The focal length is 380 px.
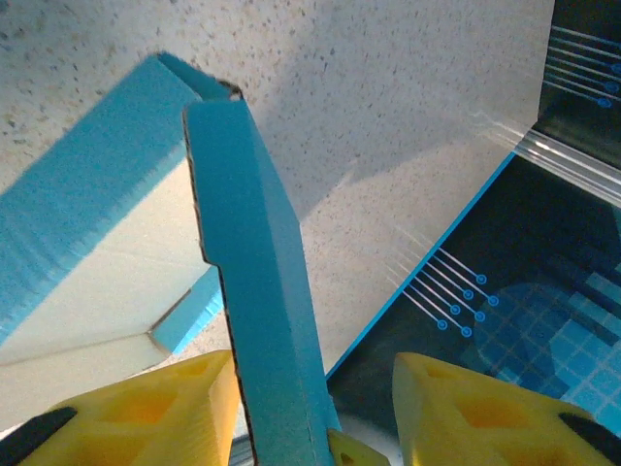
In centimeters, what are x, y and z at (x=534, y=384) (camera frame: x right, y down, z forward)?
(37.1, 25.3, 62.1)

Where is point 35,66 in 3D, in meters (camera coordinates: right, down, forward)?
(-0.107, -0.065, 0.146)

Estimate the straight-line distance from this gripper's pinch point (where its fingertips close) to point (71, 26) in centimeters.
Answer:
15.8

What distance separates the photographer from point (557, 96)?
56.0cm

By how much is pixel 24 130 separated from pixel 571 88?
0.632 m

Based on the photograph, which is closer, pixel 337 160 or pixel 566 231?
pixel 337 160

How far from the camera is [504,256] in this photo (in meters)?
0.690

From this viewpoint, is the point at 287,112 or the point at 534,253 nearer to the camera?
the point at 287,112

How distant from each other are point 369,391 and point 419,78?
60.3 centimetres

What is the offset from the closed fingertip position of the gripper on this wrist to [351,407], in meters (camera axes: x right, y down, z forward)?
(0.080, 0.310, 0.648)

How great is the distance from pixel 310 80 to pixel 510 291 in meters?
0.591

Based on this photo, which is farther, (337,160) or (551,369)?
(551,369)

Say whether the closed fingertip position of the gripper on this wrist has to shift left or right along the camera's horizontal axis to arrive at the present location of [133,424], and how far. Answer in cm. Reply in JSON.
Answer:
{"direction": "left", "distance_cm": 2.9}

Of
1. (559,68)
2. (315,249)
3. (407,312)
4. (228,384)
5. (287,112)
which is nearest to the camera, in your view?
(228,384)

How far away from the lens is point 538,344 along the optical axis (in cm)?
63.2

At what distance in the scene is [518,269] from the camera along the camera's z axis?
26.49 inches

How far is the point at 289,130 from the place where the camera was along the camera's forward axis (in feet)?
0.858

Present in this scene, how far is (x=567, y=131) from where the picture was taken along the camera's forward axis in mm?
619

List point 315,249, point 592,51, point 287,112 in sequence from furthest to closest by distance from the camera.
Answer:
point 592,51, point 315,249, point 287,112

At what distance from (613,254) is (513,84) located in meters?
0.353

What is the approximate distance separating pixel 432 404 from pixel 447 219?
61.7cm

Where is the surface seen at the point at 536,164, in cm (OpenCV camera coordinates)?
(42.0, -12.6, 69.7)

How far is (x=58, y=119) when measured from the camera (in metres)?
0.162

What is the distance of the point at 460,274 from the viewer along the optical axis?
2.346 ft

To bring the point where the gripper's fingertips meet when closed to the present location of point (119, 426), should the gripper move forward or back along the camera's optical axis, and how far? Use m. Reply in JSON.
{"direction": "back", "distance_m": 0.035}

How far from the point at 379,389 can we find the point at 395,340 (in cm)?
9.9

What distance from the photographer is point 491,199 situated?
0.725 meters
